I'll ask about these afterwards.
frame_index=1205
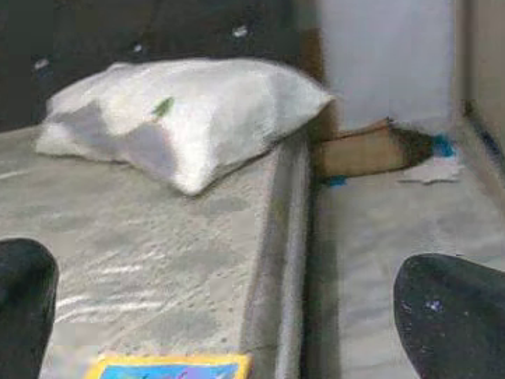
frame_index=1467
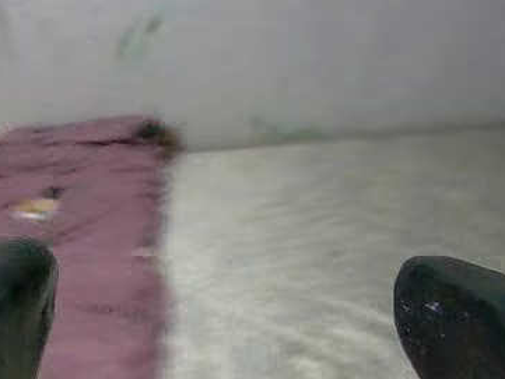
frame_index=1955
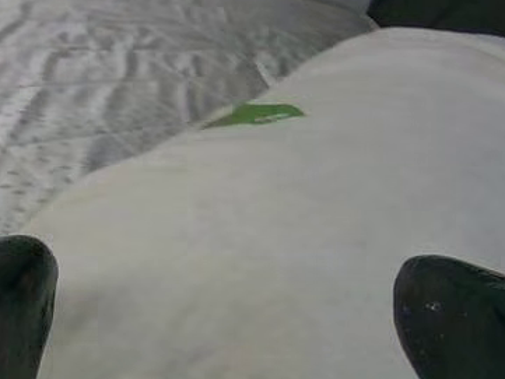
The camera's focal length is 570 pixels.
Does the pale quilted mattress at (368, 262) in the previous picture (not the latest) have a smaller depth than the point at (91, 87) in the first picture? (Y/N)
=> Y.
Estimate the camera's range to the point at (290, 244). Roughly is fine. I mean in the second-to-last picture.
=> Approx. 37 inches.
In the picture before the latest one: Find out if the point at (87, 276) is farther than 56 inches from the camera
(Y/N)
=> N.
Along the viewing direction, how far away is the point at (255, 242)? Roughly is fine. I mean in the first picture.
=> Approx. 33 inches.
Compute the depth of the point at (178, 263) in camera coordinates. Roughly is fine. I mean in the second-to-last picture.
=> Approx. 35 inches.
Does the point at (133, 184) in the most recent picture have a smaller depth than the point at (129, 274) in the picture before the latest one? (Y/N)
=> Y.
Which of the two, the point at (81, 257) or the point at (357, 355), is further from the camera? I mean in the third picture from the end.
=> The point at (357, 355).
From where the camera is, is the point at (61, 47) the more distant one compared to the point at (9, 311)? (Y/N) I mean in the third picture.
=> Y.
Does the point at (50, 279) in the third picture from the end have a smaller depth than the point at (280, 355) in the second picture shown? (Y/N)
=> Y.
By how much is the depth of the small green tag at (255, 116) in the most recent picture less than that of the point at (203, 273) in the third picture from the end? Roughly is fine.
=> 21 inches.
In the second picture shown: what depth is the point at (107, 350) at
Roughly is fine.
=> Approx. 26 inches.
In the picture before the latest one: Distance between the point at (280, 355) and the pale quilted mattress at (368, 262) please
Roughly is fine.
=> Approx. 10 inches.
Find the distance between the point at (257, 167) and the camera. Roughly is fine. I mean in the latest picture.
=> Approx. 8 inches.
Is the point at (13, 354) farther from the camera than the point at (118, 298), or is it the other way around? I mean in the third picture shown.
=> The point at (118, 298).
